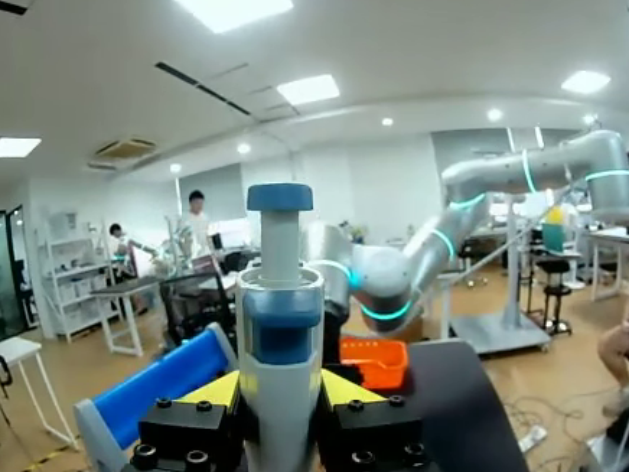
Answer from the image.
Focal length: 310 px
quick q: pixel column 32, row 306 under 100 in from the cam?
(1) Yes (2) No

(2) No

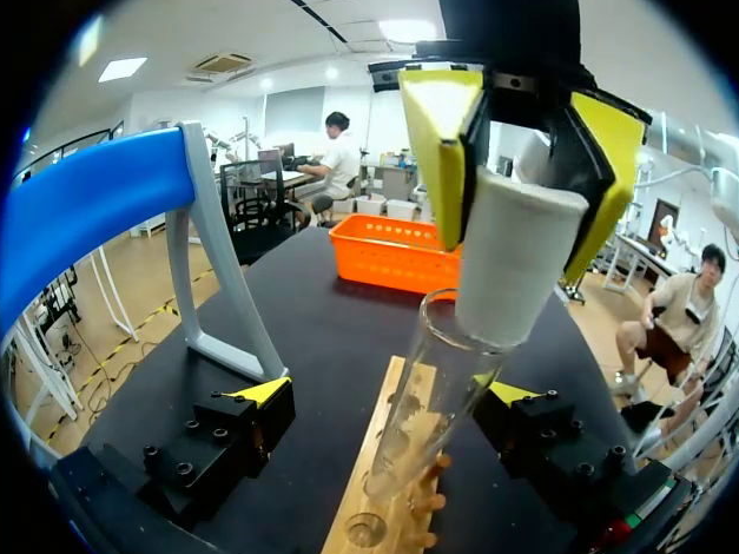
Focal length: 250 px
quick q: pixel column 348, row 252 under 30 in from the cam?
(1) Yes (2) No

(1) Yes

